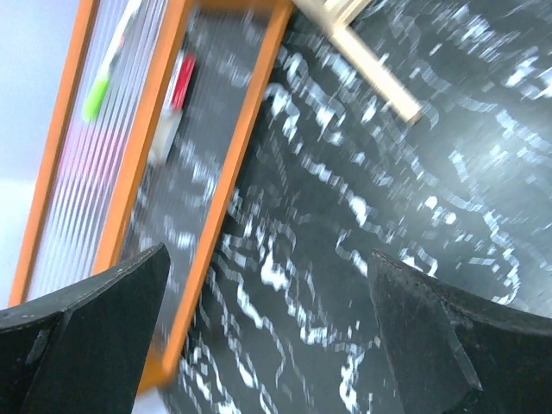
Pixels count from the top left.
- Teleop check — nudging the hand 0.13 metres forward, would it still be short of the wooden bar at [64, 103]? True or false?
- true
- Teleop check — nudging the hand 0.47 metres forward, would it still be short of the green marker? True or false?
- false
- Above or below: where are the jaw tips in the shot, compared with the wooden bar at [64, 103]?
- below
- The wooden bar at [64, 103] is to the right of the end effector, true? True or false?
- false
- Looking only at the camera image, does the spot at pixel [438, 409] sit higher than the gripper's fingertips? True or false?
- false
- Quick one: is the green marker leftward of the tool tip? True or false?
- true
